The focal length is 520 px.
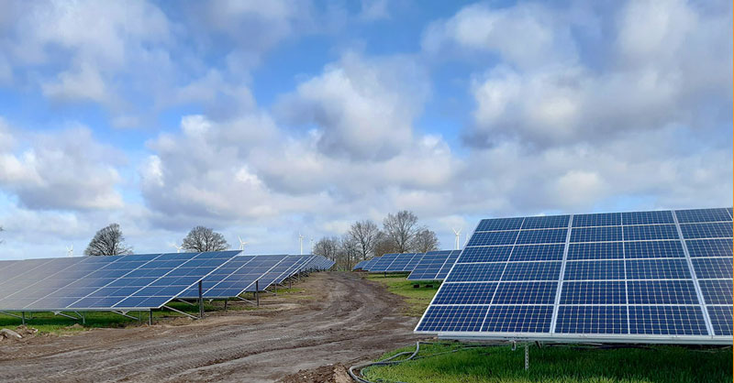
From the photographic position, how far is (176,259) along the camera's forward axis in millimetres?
35781

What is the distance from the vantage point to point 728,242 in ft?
46.3

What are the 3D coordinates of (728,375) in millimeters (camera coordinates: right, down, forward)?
(8167, 4151, 11633)

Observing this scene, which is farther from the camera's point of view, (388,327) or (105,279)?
(105,279)

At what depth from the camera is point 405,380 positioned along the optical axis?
42.5 ft

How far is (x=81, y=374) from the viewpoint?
16.5 meters

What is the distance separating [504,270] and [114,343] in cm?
1731

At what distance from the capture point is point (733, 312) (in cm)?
1117

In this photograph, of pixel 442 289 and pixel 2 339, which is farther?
pixel 2 339

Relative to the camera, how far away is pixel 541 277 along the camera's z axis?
1450 cm

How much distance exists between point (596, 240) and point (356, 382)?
8.59 meters

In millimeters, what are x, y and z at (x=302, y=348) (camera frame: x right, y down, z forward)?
(-2560, 6228, 20406)

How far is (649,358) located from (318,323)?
725 inches

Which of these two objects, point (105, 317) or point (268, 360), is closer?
point (268, 360)

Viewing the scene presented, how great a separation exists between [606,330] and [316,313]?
80.5 feet

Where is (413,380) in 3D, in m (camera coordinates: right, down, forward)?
(1.16, 4.73, 12.88)

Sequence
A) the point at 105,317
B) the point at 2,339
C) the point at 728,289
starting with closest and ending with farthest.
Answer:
the point at 728,289 < the point at 2,339 < the point at 105,317

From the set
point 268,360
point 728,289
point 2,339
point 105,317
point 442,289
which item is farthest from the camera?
point 105,317

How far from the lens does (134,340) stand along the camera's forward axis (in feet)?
76.0

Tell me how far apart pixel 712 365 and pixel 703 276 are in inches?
85.6

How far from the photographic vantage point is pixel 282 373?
1599 cm

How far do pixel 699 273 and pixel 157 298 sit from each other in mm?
24338

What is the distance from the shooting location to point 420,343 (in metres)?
19.0
